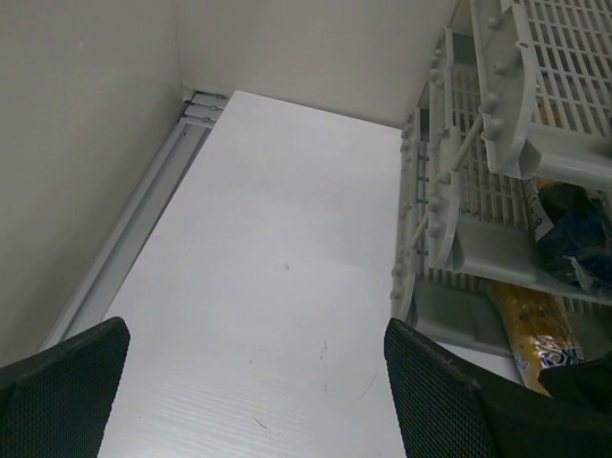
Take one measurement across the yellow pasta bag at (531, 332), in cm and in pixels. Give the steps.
Real size ≈ 5.4 cm
Edge pixels: (510, 341), (567, 319)
Apparent size = √((567 - 510)² + (341 - 319)²) = 61 px
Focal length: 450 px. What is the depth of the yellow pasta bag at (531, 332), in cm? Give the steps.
Distance = focal length · real size / apparent size = 450 · 5.4 / 61 = 39.8 cm
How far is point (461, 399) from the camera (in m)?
0.086
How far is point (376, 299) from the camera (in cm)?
46.8
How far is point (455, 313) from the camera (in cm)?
45.0
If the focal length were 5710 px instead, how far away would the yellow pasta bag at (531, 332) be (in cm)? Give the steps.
Distance = focal length · real size / apparent size = 5710 · 5.4 / 61 = 505.5 cm
